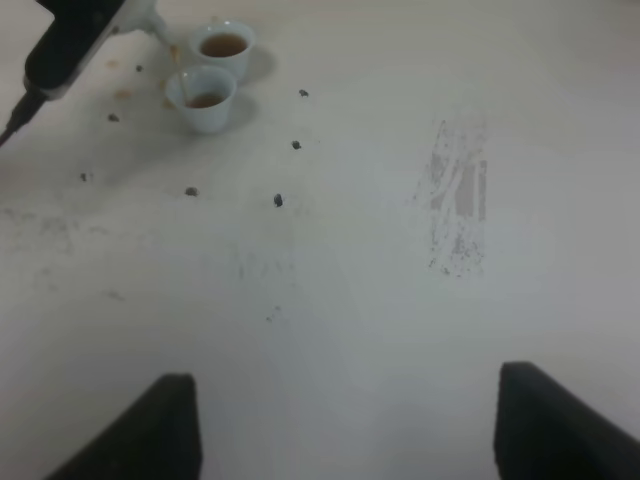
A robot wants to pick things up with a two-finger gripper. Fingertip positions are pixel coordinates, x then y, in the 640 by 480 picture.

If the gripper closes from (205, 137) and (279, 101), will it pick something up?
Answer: No

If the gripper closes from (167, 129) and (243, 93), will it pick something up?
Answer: Yes

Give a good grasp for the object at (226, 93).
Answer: [[160, 117], [250, 103]]

